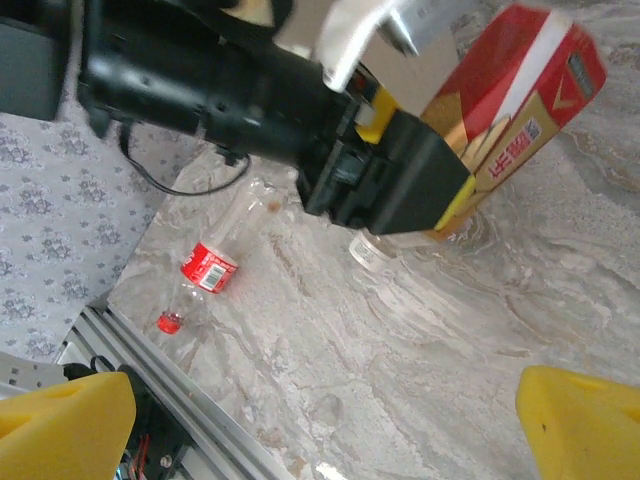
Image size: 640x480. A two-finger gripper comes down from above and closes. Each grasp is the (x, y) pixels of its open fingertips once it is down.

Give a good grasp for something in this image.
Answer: [[170, 341], [190, 309]]

